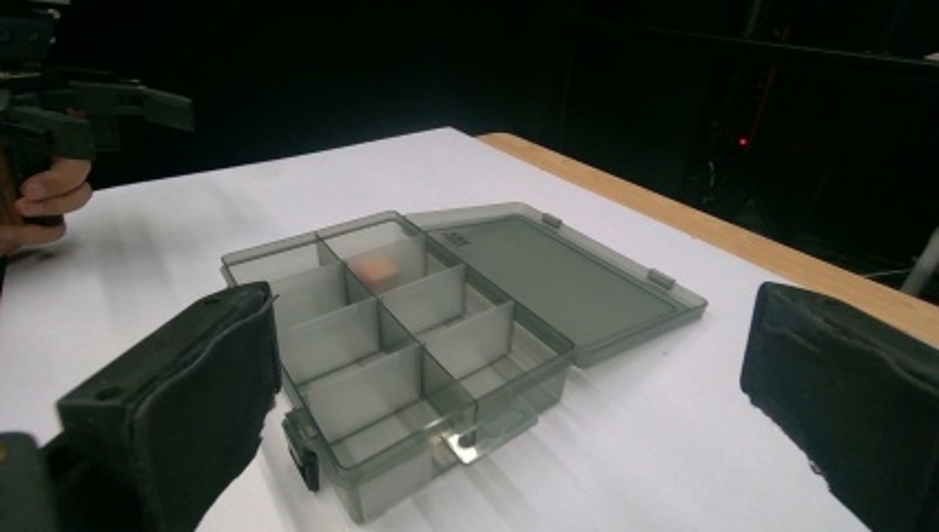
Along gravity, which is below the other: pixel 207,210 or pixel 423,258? pixel 207,210
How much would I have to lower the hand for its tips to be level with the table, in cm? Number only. 14.3
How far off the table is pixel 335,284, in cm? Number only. 2.7
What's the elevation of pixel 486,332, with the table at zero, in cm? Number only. 3.0
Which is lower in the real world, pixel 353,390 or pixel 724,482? pixel 724,482
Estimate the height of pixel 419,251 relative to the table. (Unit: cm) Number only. 3.1
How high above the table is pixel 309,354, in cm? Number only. 2.1
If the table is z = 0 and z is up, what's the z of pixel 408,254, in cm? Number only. 3.1
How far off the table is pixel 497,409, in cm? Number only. 3.5
